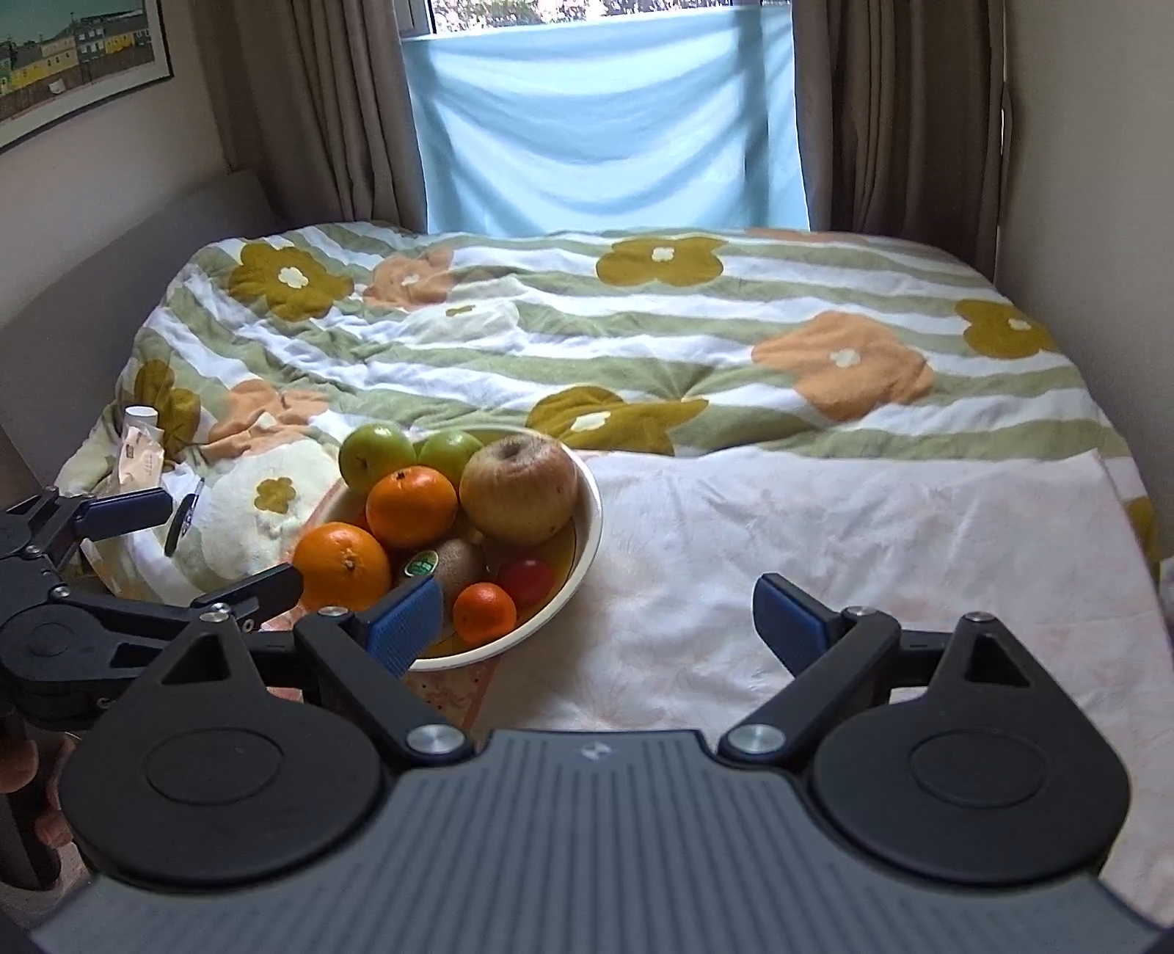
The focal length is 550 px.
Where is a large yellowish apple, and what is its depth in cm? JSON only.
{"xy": [518, 489], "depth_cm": 30.8}
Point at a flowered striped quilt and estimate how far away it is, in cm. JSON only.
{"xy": [661, 346], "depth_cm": 85.9}
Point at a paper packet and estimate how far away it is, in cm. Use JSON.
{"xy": [140, 456], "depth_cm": 72.3}
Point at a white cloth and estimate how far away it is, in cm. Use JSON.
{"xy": [844, 529], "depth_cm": 32.7}
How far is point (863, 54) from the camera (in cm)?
93.0
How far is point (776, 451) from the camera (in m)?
0.657
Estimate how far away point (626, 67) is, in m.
1.205
